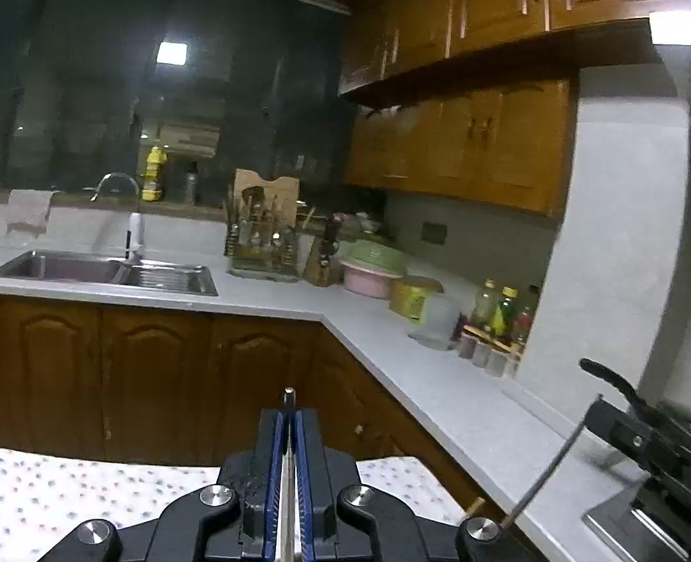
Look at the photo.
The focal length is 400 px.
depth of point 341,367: 114.9 cm
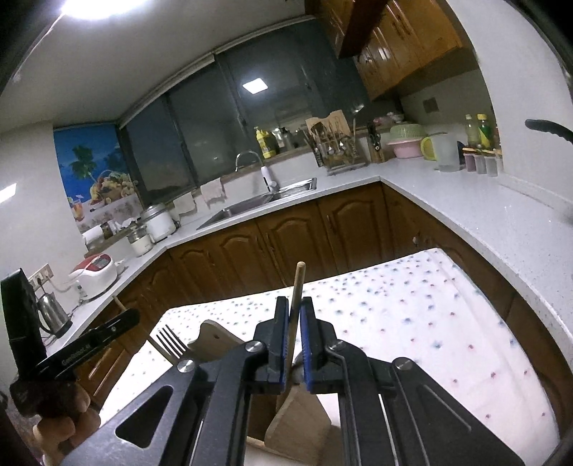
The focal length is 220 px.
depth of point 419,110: 114.4 cm
